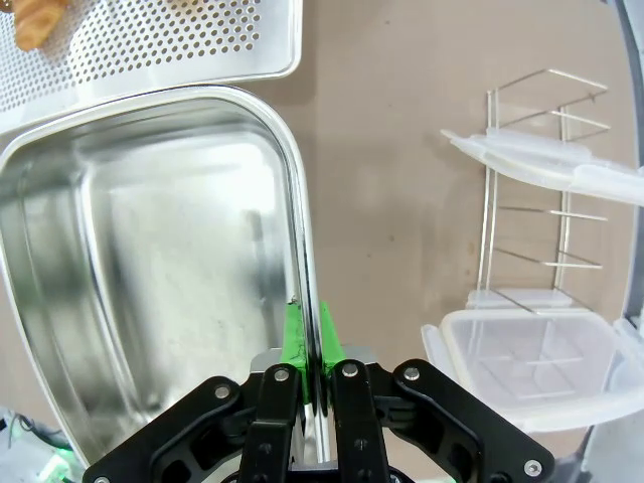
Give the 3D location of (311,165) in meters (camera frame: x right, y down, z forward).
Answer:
(-0.013, -0.074, 0.327)

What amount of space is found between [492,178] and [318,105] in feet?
0.580

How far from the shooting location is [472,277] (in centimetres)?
32.4

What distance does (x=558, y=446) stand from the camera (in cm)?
33.6

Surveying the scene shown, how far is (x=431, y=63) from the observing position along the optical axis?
12.13 inches

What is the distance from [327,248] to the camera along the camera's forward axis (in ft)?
1.090

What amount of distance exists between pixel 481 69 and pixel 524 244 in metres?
0.175

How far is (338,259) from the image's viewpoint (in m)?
0.332

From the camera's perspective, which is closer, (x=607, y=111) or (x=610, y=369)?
(x=610, y=369)

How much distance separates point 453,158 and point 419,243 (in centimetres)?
8.5

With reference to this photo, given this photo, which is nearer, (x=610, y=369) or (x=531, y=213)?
(x=610, y=369)

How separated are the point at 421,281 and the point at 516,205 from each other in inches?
4.69

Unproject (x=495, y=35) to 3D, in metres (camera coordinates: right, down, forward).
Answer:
(0.172, -0.213, 0.298)

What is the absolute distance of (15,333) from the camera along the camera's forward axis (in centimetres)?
37.7

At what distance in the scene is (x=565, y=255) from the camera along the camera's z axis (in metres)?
0.315

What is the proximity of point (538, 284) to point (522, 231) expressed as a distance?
0.185 feet

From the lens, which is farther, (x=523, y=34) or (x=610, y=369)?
(x=523, y=34)

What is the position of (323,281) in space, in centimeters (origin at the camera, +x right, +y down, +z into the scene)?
(-0.2, 3.2, 33.5)

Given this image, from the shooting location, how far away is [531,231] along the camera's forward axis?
31.6 centimetres

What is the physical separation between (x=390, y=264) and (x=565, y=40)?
31.5cm

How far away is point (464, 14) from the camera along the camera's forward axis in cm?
29.8
